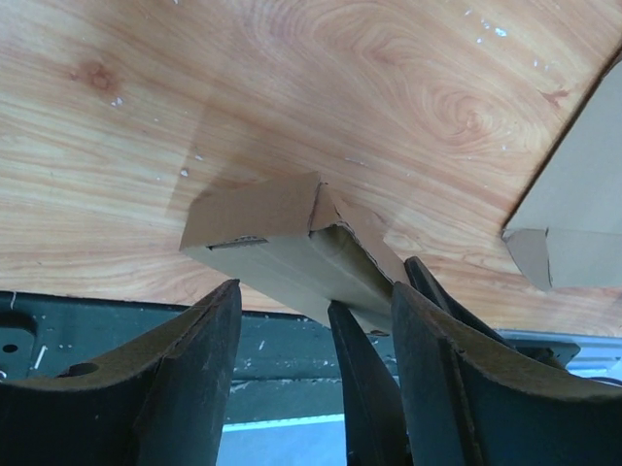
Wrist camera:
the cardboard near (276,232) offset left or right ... Left by 0.016 metres.
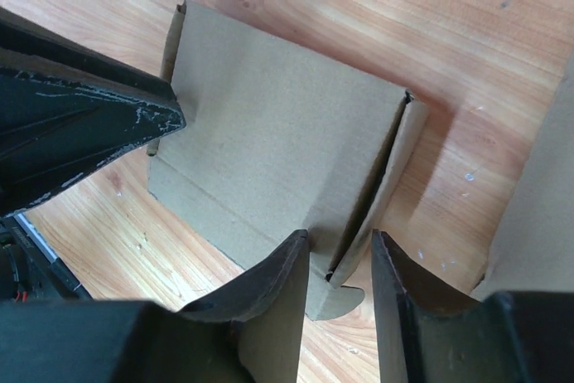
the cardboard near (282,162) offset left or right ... Left by 0.018 metres.
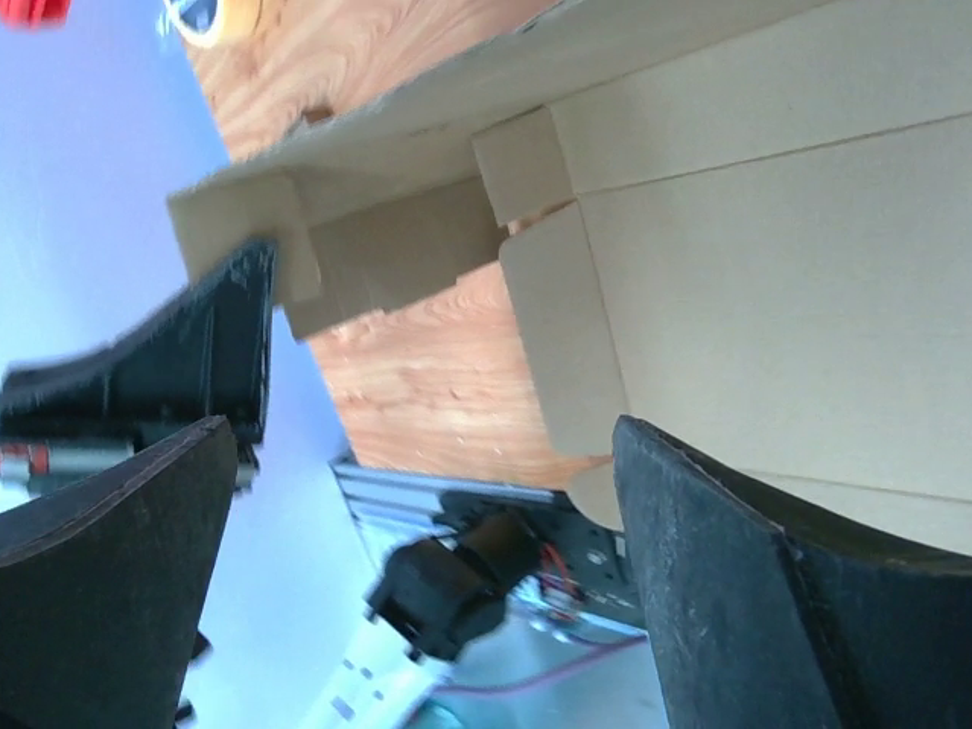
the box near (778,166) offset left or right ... Right by 0.177 metres.
